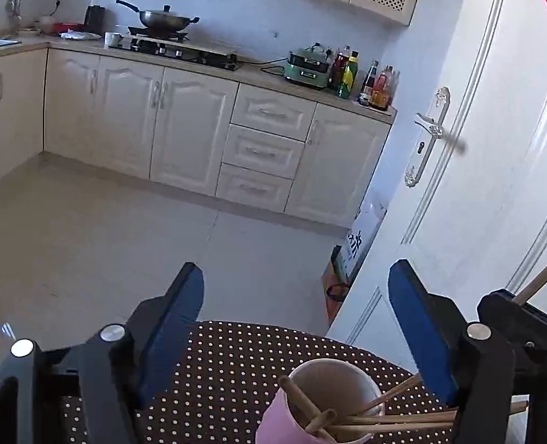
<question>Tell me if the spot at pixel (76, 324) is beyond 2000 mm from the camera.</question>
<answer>No</answer>
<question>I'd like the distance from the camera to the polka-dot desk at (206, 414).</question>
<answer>286 mm</answer>
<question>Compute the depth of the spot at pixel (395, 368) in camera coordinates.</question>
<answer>382 mm</answer>
